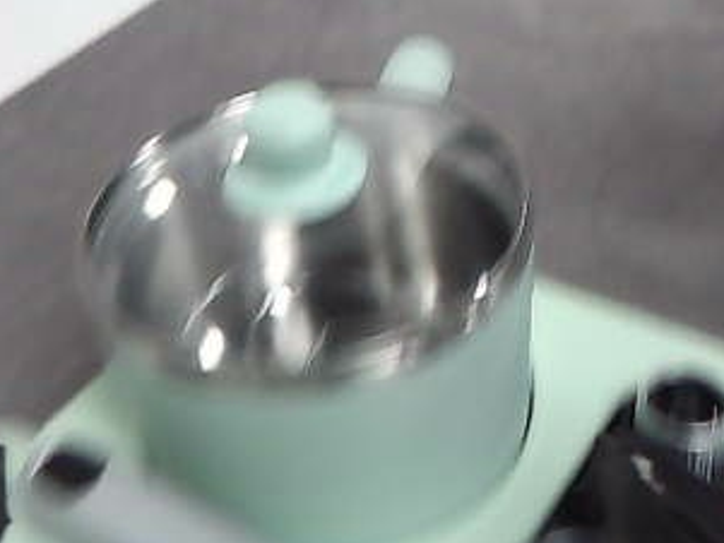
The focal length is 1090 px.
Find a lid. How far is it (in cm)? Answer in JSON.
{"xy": [313, 231], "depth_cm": 37.9}
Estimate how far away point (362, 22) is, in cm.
79.6
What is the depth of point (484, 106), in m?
0.69
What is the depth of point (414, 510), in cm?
36.6
